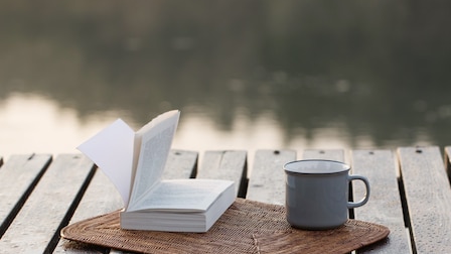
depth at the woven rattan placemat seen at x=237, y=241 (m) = 1.8
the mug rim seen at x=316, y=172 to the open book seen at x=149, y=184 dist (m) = 0.2
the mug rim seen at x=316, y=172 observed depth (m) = 1.8
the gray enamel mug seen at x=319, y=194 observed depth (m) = 1.8
